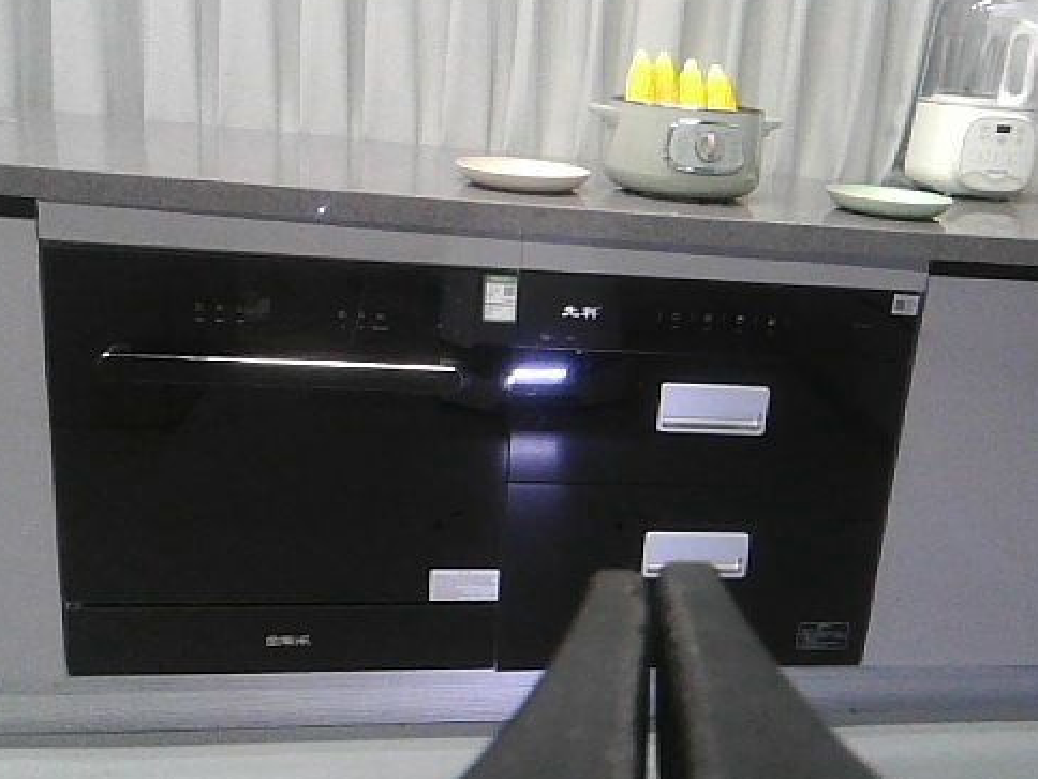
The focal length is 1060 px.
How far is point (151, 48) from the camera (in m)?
1.830
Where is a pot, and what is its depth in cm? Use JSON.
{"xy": [685, 151], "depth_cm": 150.9}
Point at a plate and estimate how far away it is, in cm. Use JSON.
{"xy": [522, 172], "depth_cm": 159.6}
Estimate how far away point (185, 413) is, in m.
1.396
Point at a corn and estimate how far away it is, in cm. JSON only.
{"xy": [678, 80], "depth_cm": 169.6}
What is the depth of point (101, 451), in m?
1.391
